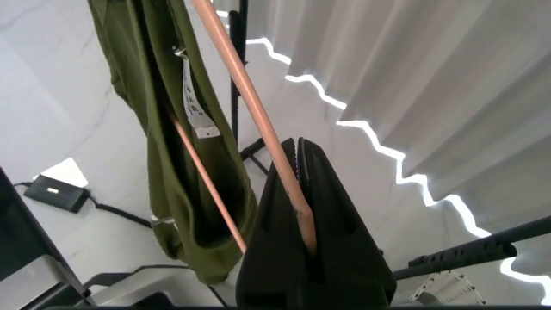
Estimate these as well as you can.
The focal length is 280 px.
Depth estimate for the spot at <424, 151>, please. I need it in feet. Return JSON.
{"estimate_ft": 4.0}
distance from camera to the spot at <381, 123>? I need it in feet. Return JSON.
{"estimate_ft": 4.5}
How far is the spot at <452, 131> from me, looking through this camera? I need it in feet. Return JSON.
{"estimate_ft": 3.6}
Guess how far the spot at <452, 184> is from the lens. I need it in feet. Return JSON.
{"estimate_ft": 4.0}
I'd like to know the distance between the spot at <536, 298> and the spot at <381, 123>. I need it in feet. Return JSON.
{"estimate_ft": 3.2}
